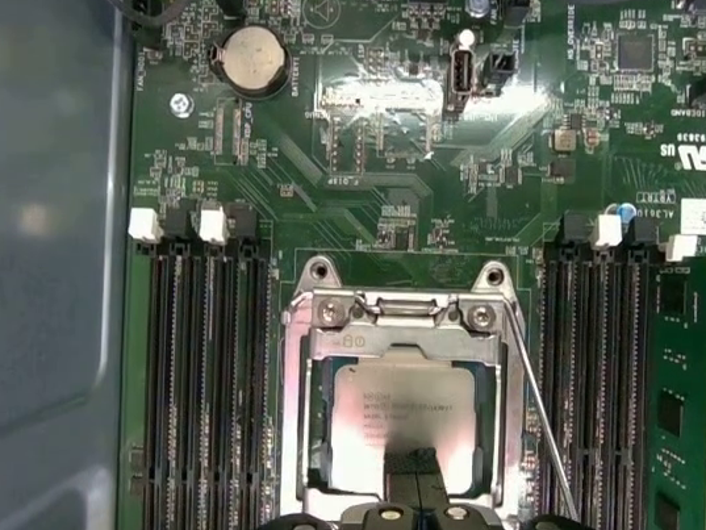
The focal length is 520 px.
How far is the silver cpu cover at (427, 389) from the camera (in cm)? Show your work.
True span: about 7.5 cm
Opposite edges: (284, 387), (523, 391)
Span in the image = sqrt((523 - 284)^2 + (391 - 387)^2) = 239 px
Depth = focal length * true span / span in the image = 520 * 7.5 / 239 = 16.3 cm
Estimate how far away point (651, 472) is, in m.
0.16
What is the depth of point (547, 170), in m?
0.17
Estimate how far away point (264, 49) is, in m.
0.16
